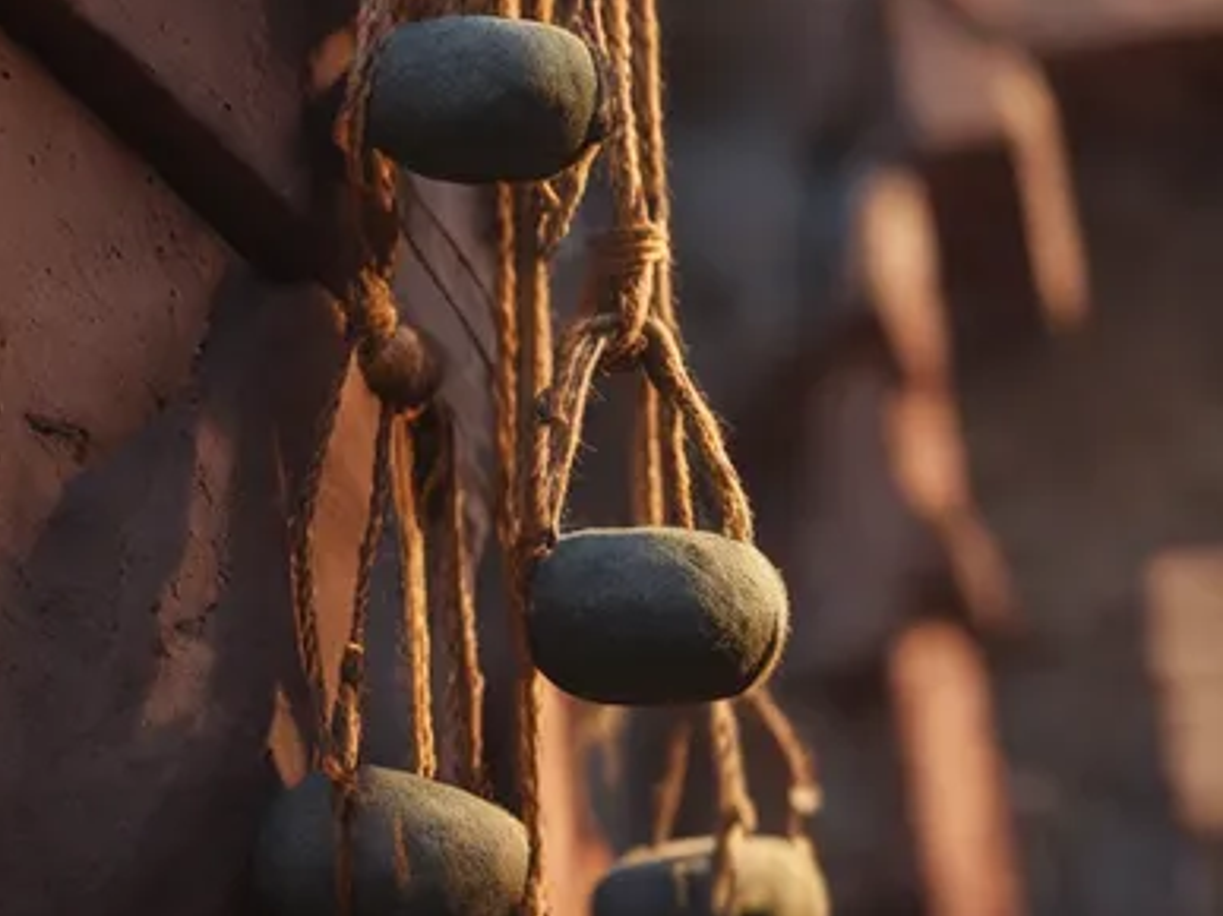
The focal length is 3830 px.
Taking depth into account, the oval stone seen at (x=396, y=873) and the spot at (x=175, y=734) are 52 mm apart.
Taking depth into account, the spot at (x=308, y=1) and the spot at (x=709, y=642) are 183 mm apart.
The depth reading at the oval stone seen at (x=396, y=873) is 681 mm.
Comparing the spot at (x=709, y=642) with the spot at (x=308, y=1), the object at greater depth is the spot at (x=308, y=1).
